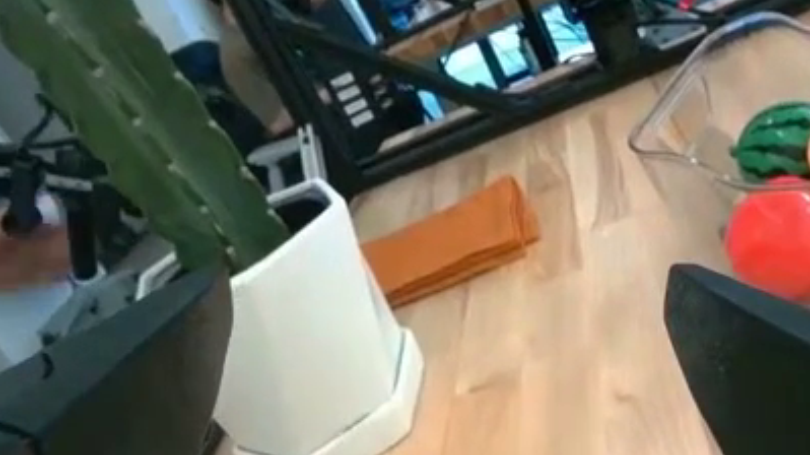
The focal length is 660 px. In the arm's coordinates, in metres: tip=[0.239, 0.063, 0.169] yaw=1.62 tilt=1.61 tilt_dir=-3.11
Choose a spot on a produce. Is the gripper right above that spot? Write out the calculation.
Produce: at (798, 240)
Going straight down, the gripper lands: below the image
Error right in the image ≈ 0.120 m
Error up in the image ≈ 0.183 m
Image right, in the arm's axes = (cos(yaw), sin(yaw)) = (cos(1.62), sin(1.62)) = (-0.049, 0.999)
Image up, in the arm's axes = (-sin(yaw), cos(yaw)) = (-0.999, -0.049)
Move = error right * image right + error up * image up = 0.120 * (-0.049, 0.999) + 0.183 * (-0.999, -0.049) = (-0.189, 0.111) m
Goal = tip + move = (0.239, 0.063) + (-0.189, 0.111) = (0.050, 0.174) m
Distance to move = sqrt((-0.189)^2 + 0.111^2) = 0.219 m
Lined up (within 0.02 m)? 0.219 >= 0.02, so no
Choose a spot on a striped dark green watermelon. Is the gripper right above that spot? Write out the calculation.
Striped dark green watermelon: at (770, 153)
Going straight down, the gripper lands: below the image
Error right in the image ≈ 0.150 m
Error up in the image ≈ 0.261 m
Image right, in the arm's axes = (cos(yaw), sin(yaw)) = (cos(1.62), sin(1.62)) = (-0.049, 0.999)
Image up, in the arm's axes = (-sin(yaw), cos(yaw)) = (-0.999, -0.049)
Move = error right * image right + error up * image up = 0.150 * (-0.049, 0.999) + 0.261 * (-0.999, -0.049) = (-0.268, 0.137) m
Goal = tip + move = (0.239, 0.063) + (-0.268, 0.137) = (-0.029, 0.200) m
Distance to move = sqrt((-0.268)^2 + 0.137^2) = 0.301 m
Lined up (within 0.02 m)? 0.301 >= 0.02, so no
